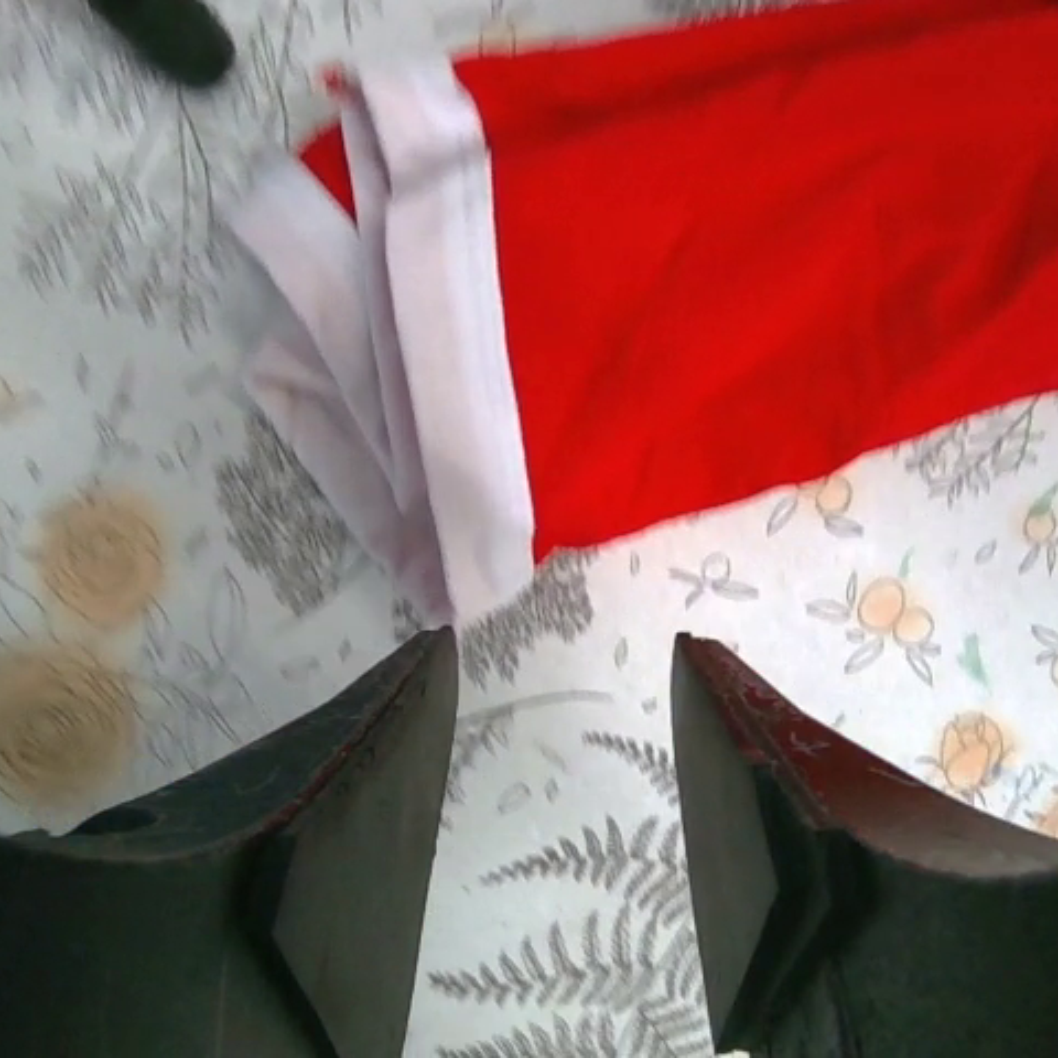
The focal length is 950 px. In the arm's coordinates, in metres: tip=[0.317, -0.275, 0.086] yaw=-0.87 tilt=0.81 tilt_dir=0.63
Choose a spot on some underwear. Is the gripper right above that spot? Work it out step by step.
Underwear: at (675, 258)
Spot straight below the gripper: (535, 597)
Error right in the picture: about 0.030 m
Error up in the picture: about 0.074 m
Picture right, in the arm's axes = (cos(yaw), sin(yaw)) = (cos(-0.87), sin(-0.87)) = (0.645, -0.764)
Picture up, in the arm's axes = (-sin(yaw), cos(yaw)) = (0.764, 0.645)
Move = error right * picture right + error up * picture up = 0.030 * (0.645, -0.764) + 0.074 * (0.764, 0.645) = (0.076, 0.025) m
Goal = tip + move = (0.317, -0.275) + (0.076, 0.025) = (0.393, -0.250) m
Length of the move = sqrt(0.076^2 + 0.025^2) = 0.080 m
Lined up (within 0.02 m)? 0.080 >= 0.02, so no
